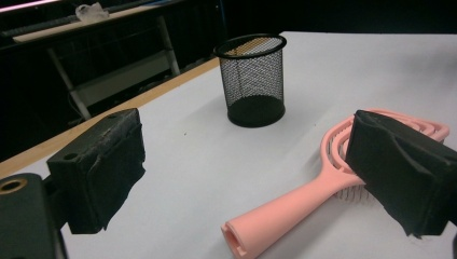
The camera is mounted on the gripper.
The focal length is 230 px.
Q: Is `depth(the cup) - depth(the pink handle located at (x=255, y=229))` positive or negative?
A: positive
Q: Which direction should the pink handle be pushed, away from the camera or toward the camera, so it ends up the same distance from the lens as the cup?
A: away from the camera
